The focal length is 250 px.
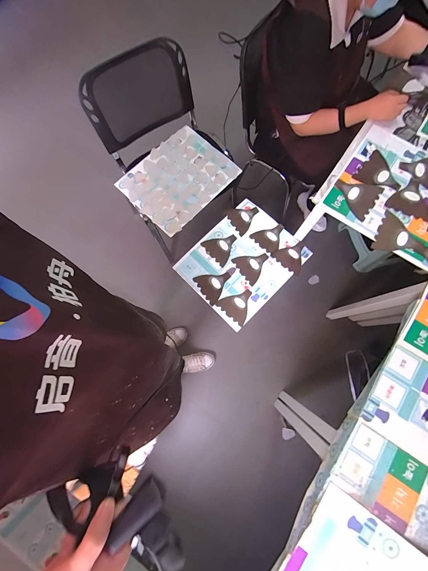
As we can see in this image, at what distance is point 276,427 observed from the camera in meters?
1.217

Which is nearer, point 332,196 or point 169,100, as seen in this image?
point 332,196

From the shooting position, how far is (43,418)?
0.747 feet

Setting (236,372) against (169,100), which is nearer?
(169,100)

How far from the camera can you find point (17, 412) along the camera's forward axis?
0.675 ft

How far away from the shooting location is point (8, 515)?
2.986 feet

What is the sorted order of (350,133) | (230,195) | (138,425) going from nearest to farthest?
(138,425), (350,133), (230,195)

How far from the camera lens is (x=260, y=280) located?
1.005 m

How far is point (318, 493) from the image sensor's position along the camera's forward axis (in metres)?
0.603

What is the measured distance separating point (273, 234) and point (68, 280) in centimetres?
89.3

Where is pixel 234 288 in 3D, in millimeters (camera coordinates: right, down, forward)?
(83, 12, 1004)

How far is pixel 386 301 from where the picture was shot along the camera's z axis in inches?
36.33

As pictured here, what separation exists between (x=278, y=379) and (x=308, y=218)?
33.23 inches

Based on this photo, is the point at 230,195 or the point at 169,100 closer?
the point at 169,100

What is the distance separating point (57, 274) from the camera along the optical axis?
30.3 centimetres

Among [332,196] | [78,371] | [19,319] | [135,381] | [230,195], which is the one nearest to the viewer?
[19,319]

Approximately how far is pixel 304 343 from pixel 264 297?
563mm

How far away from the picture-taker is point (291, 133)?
1022 millimetres

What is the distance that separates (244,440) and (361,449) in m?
0.747

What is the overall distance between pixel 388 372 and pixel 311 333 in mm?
731

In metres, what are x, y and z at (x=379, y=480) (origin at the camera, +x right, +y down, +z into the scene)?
(0.398, 0.467, 0.590)

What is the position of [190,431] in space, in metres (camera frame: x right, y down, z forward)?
(-0.120, 0.749, 1.263)

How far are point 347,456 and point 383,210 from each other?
0.705 metres
